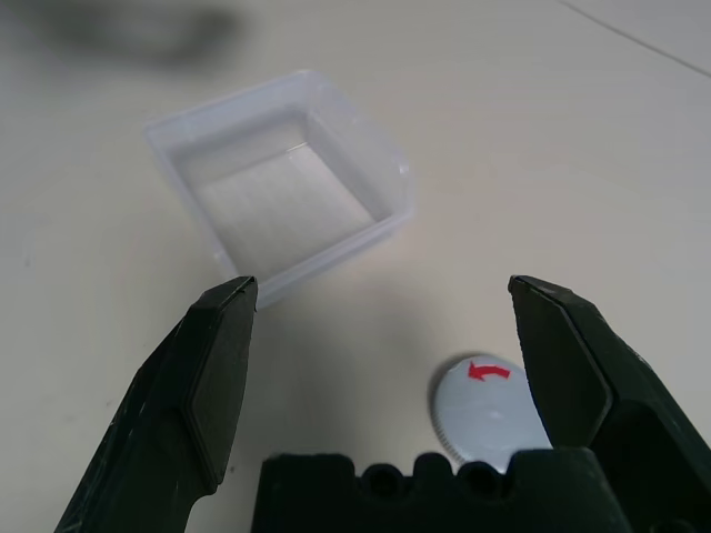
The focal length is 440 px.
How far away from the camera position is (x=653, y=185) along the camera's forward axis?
28.8 cm

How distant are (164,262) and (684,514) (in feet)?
0.75

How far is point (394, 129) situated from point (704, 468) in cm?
27.4

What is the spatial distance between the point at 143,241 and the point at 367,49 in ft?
0.80

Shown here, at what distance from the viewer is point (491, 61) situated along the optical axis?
1.189ft

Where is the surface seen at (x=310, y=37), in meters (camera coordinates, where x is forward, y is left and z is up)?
(0.372, 0.031, 0.197)

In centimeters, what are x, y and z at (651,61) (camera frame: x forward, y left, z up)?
(37.5, -26.5, 17.9)

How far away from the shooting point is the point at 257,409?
0.19 metres

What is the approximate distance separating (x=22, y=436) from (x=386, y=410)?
0.501ft

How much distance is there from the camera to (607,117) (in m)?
0.33

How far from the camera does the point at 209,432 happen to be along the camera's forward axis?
8.4cm

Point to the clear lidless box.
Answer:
[283, 183]

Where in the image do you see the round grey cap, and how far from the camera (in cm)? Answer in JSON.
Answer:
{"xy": [483, 412], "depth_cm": 19.5}

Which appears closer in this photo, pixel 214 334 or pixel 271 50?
pixel 214 334

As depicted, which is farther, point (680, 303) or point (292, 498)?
point (680, 303)

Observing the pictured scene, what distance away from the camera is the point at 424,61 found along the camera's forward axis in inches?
14.07

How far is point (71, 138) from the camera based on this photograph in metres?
0.29

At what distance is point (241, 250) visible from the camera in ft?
0.79

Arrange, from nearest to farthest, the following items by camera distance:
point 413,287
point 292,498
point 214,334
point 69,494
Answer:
point 292,498
point 214,334
point 69,494
point 413,287
